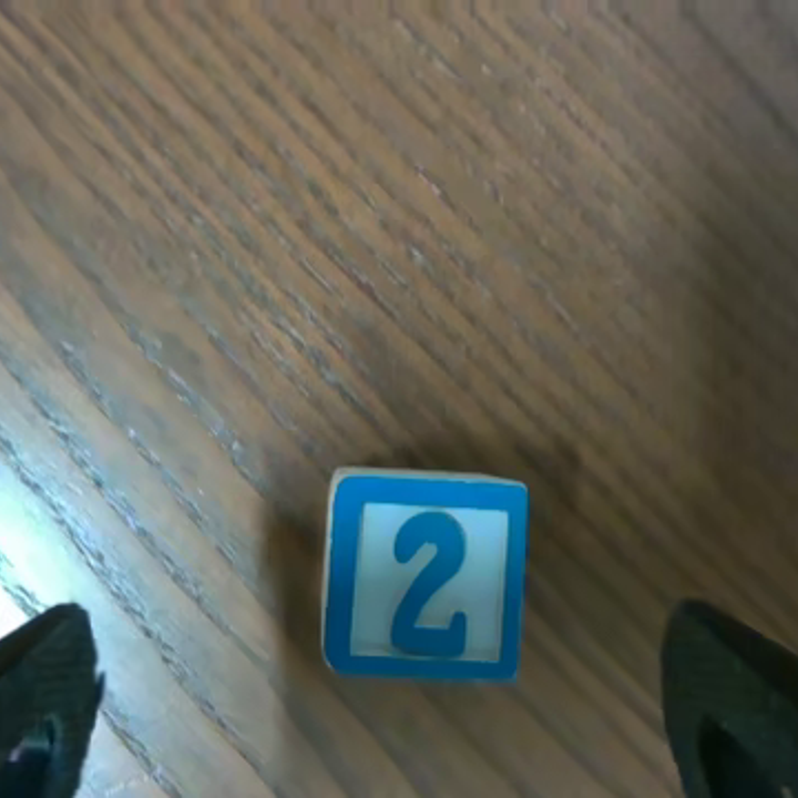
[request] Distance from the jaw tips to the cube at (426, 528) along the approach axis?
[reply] around 1.7 centimetres
